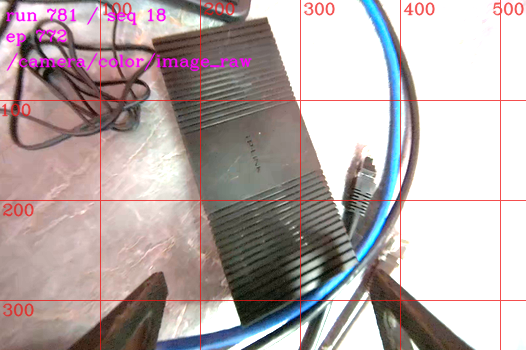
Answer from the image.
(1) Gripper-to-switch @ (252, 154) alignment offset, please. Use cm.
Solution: 1 to the left, 4 up
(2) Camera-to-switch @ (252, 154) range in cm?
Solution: 12
